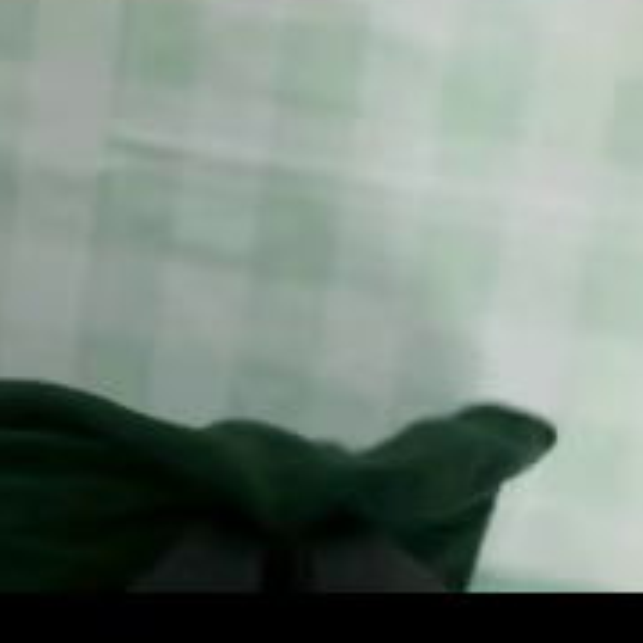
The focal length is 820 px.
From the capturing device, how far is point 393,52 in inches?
16.09

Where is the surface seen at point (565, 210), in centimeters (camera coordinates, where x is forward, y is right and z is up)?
(41.7, 12.1, 5.5)

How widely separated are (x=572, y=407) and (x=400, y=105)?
175 mm

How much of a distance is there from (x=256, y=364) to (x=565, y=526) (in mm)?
180

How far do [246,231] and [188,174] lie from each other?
4.1 centimetres

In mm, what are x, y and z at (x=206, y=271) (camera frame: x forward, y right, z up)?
(415, -58, 26)

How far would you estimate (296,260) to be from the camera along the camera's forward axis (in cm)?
41.6

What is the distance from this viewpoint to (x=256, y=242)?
41.4cm

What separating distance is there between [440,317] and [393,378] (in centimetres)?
3.9

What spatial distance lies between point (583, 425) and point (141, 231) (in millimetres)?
245

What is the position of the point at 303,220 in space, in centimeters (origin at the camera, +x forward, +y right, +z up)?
(41.4, -0.9, 5.0)

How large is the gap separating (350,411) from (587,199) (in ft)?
0.518

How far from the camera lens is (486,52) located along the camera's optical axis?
41.0cm

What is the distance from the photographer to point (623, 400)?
1.403 ft

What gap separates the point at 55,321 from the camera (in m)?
0.416

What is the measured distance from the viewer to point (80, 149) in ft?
1.337

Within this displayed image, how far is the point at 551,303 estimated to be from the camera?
421 millimetres

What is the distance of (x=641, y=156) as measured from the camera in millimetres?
416
